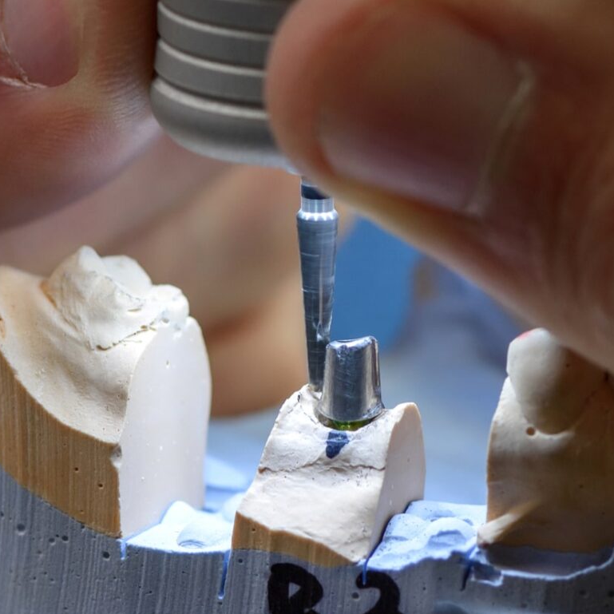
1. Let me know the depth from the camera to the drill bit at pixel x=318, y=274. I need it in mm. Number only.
148
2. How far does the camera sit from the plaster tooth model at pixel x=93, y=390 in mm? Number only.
160
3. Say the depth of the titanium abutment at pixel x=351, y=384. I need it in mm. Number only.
156
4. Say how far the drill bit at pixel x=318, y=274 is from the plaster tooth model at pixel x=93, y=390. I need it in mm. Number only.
20
